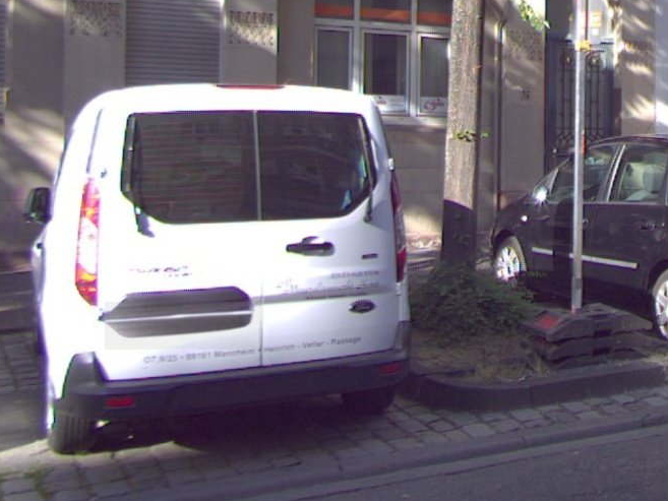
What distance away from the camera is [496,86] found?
13.3 metres

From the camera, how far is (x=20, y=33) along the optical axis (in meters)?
11.5

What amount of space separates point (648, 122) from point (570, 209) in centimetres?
843

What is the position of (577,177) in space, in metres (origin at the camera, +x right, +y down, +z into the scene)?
(1.53, -0.43, 6.22)

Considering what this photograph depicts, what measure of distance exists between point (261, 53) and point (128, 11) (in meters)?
1.52

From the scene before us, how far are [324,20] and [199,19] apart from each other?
1.59 meters

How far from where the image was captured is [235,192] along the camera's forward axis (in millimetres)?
5055

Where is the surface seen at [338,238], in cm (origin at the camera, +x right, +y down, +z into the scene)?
(4, -6, 520)

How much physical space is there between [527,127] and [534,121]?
129mm

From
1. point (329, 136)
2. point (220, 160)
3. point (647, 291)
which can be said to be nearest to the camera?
point (220, 160)

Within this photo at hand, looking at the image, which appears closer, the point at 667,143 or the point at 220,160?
the point at 220,160

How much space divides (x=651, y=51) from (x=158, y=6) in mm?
6925

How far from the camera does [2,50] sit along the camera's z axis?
11.5 metres

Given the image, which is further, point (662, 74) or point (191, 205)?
point (662, 74)

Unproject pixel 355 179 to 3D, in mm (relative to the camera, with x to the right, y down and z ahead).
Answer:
(121, -357, 5299)

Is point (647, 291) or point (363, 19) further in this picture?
point (363, 19)

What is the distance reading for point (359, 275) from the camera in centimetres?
520

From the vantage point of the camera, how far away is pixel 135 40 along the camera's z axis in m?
11.9

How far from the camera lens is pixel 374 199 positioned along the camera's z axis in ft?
17.4

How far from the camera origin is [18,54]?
11.5 metres

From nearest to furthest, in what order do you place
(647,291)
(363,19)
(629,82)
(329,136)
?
(329,136) < (647,291) < (363,19) < (629,82)

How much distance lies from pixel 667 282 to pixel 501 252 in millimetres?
2625

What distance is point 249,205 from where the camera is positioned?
16.5 ft
